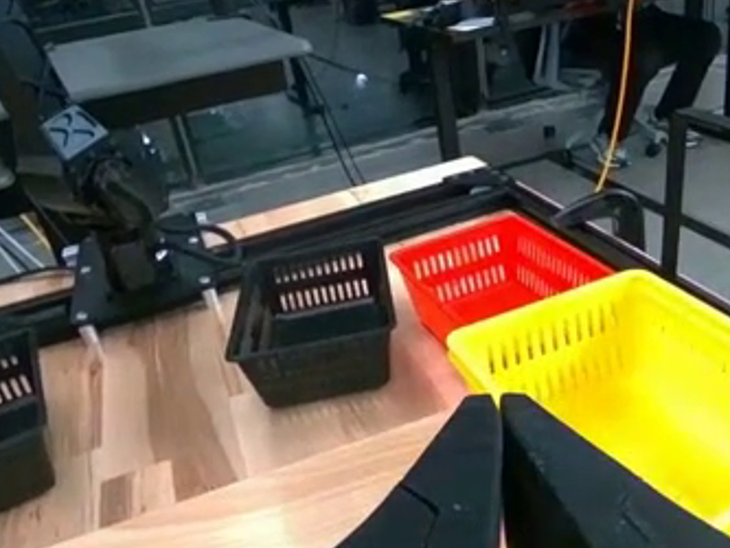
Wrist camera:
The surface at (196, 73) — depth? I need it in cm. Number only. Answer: 103.0
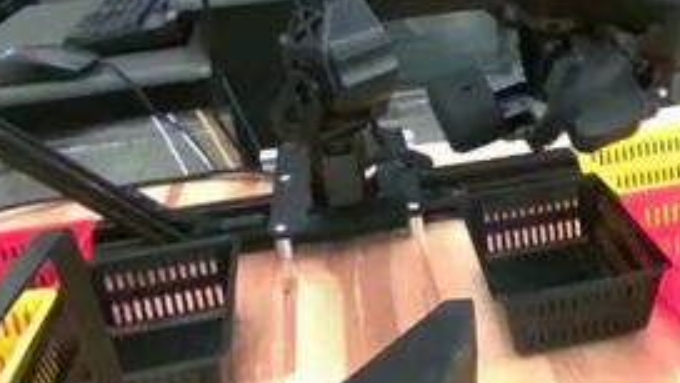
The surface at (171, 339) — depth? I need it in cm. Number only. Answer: 58.9
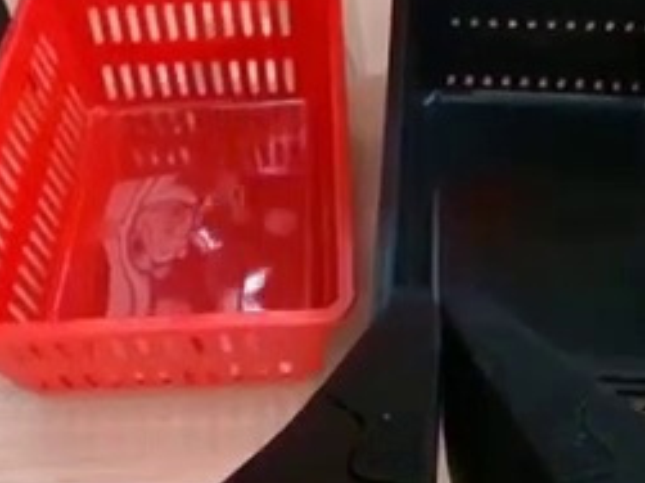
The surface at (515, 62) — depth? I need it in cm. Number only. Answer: 37.1
